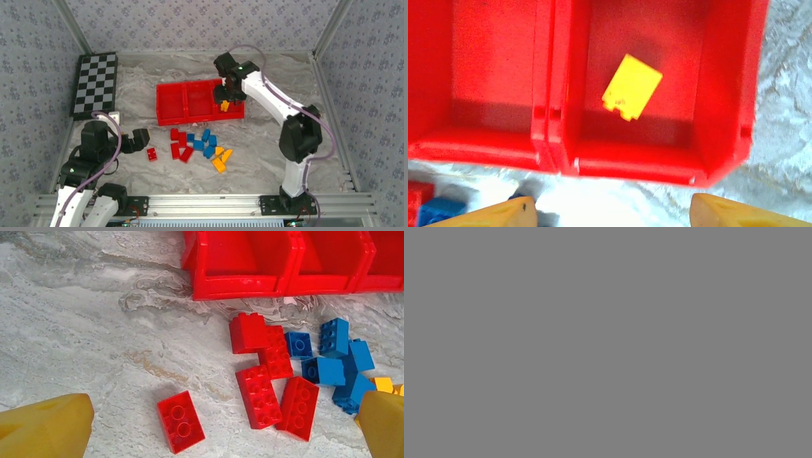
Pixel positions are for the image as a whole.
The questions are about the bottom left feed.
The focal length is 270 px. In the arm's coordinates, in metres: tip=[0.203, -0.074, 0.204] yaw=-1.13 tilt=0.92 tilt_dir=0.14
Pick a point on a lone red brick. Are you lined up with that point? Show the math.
Lone red brick: pixel (180, 421)
Spot straight below the gripper: (152, 419)
Error right in the image ~ 0.024 m
Error up in the image ~ -0.003 m
Image right, in the arm's axes = (cos(yaw), sin(yaw)) = (cos(-1.13), sin(-1.13)) = (0.427, -0.904)
Image up, in the arm's axes = (-sin(yaw), cos(yaw)) = (0.904, 0.427)
Move = error right * image right + error up * image up = 0.024 * (0.427, -0.904) + (-0.003) * (0.904, 0.427) = (0.008, -0.023) m
Goal = tip + move = (0.203, -0.074) + (0.008, -0.023) = (0.211, -0.097) m
Length of the move = sqrt(0.008**2 + (-0.023)**2) = 0.024 m
Lined up (within 0.02 m)? 0.024 >= 0.02, so no
